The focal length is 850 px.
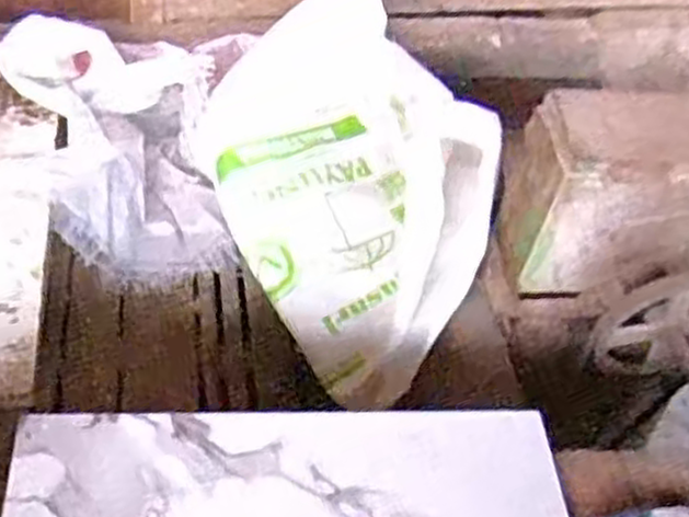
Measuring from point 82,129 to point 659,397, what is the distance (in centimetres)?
93.9

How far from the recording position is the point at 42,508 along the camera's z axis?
0.699 m

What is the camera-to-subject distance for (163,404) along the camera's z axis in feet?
4.114

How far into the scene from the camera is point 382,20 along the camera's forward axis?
155.5cm

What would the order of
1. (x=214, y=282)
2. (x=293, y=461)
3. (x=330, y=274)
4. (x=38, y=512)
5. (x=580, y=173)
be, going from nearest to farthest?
(x=38, y=512), (x=293, y=461), (x=580, y=173), (x=330, y=274), (x=214, y=282)

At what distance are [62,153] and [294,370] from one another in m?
0.497

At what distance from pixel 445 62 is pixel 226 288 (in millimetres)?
732

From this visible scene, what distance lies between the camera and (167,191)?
5.007ft

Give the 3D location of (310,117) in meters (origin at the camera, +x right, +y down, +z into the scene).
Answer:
(-0.063, -0.243, 1.516)

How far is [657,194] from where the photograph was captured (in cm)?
108.6

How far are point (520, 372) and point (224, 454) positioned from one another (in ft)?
1.841

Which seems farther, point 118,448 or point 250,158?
point 250,158

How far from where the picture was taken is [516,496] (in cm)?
76.3

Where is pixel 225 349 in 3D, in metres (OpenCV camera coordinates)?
(-0.192, 0.147, 1.340)

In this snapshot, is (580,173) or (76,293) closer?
(580,173)

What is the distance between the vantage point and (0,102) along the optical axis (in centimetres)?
138.0

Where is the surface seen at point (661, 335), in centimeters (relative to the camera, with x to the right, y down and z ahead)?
(41.5, 10.5, 115.3)

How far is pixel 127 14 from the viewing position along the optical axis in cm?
161.5

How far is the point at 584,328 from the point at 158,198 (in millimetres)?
772

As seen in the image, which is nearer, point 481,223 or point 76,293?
point 481,223

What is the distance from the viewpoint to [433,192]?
1.206 m

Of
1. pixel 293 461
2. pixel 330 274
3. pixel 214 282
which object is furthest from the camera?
pixel 214 282

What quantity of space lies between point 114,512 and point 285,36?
1026mm
